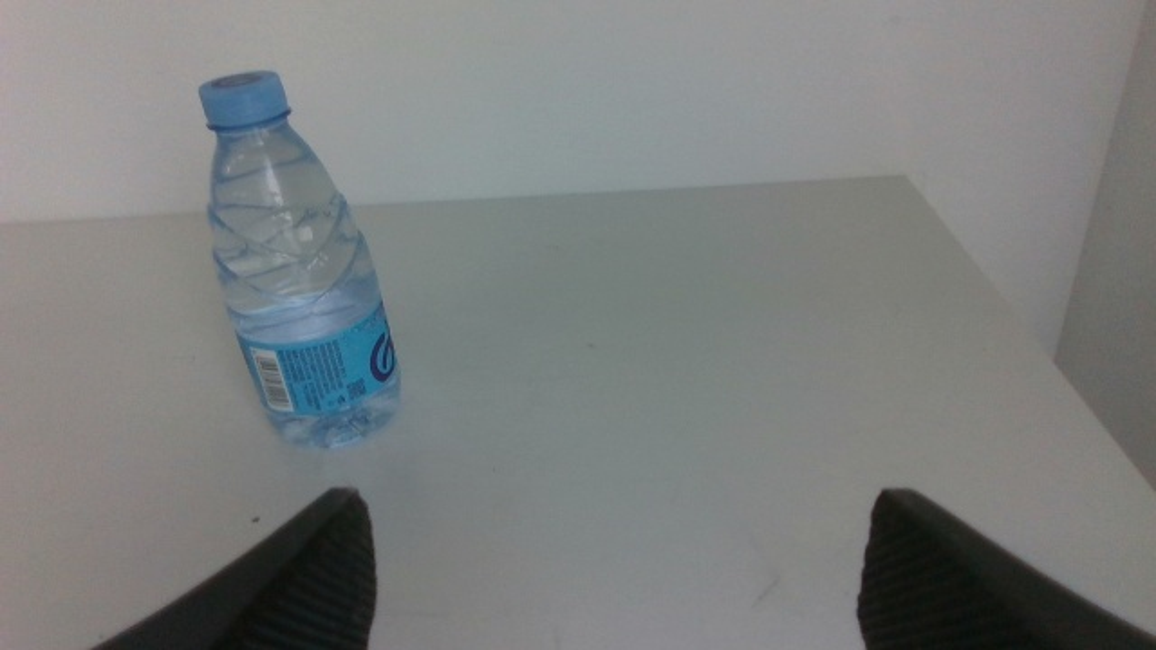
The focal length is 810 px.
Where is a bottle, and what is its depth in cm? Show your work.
Pixel: (291, 251)
Edge pixels: (234, 75), (348, 443)
Size in pixels = √((348 − 234)² + (443 − 75)²) = 385 px
Physical size ≈ 16.8 cm
Distance = focal length × physical size ÷ size in pixels = 810 × 16.8 ÷ 385 = 35.3 cm
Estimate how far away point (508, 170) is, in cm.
62.3
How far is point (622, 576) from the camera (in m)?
0.305
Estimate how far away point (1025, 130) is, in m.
0.613
